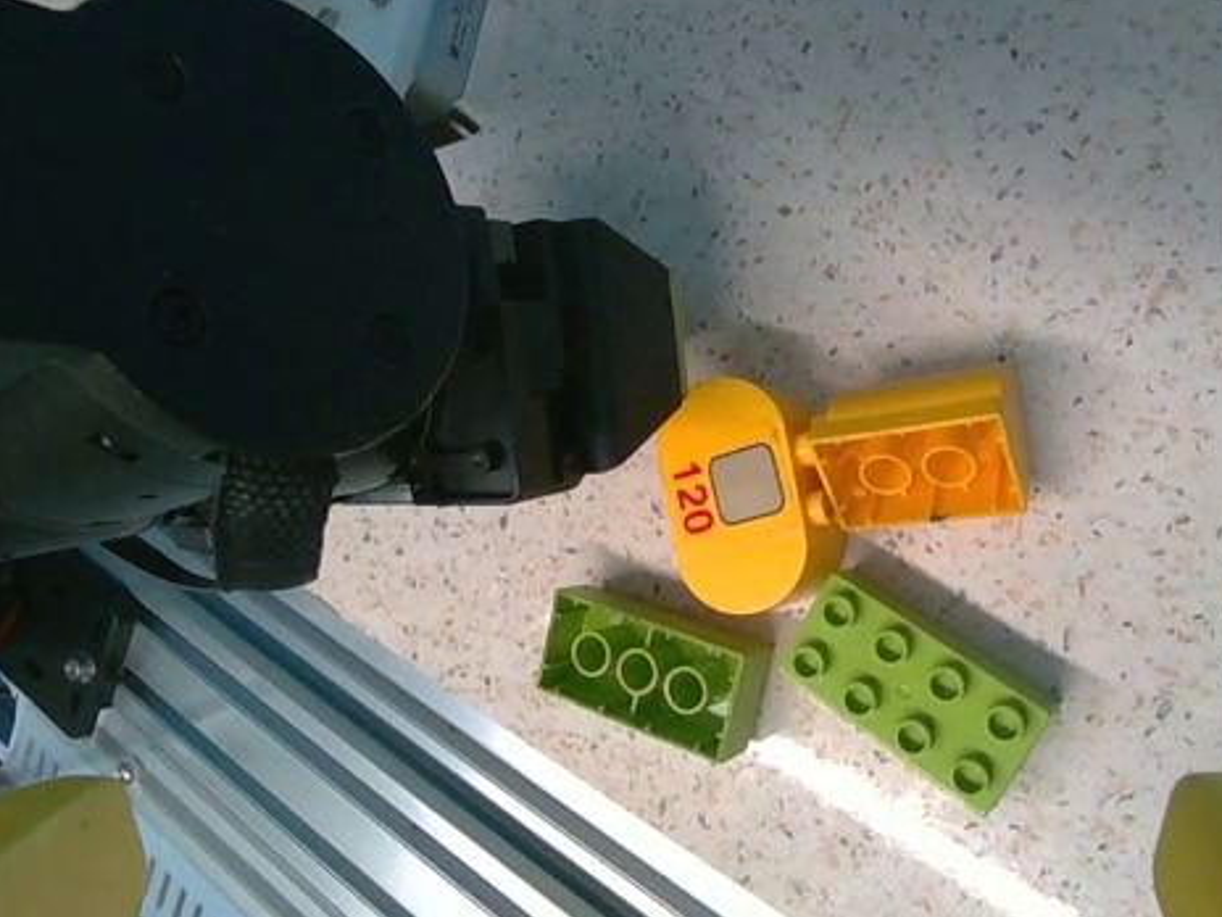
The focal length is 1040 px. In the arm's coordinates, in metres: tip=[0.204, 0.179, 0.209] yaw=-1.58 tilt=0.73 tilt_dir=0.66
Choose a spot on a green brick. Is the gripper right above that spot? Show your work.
Green brick: at (952, 710)
Where the gripper would land: (1021, 630)
Gap right in the image: about -0.014 m
Gap up in the image: about -0.018 m
Image right, in the arm's axes = (cos(yaw), sin(yaw)) = (cos(-1.58), sin(-1.58)) = (-0.009, -1.000)
Image up, in the arm's axes = (-sin(yaw), cos(yaw)) = (1.000, -0.009)
Move = gap right * image right + gap up * image up = -0.014 * (-0.009, -1.000) + (-0.018) * (1.000, -0.009) = (-0.018, 0.014) m
New position = tip + move = (0.204, 0.179) + (-0.018, 0.014) = (0.186, 0.193) m
Length of the move = sqrt((-0.018)^2 + 0.014^2) = 0.023 m
Lined up (within 0.02 m)? 0.023 >= 0.02, so no
